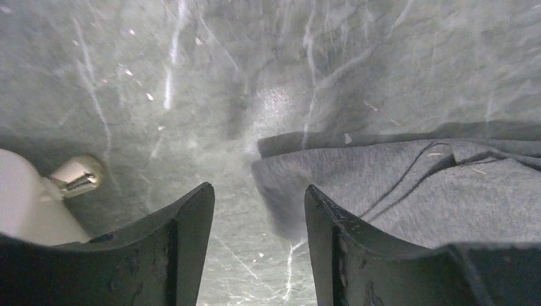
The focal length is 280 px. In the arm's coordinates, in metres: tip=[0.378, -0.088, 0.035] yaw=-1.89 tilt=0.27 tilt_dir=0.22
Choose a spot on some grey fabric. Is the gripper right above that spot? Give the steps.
Grey fabric: pixel (442, 191)
Going straight down, the gripper lands at: (264, 162)
Error right in the image ≈ 0.099 m
Error up in the image ≈ 0.000 m
Image right, in the arm's axes = (cos(yaw), sin(yaw)) = (cos(-1.89), sin(-1.89)) = (-0.314, -0.949)
Image up, in the arm's axes = (-sin(yaw), cos(yaw)) = (0.949, -0.314)
Move = error right · image right + error up · image up = 0.099 · (-0.314, -0.949) + 0.000 · (0.949, -0.314) = (-0.031, -0.094) m
New position = tip + move = (0.378, -0.088) + (-0.031, -0.094) = (0.347, -0.182) m
Length of the move = √((-0.031)² + (-0.094)²) = 0.099 m
Lined up (within 0.02 m)? 0.099 ≥ 0.02, so no
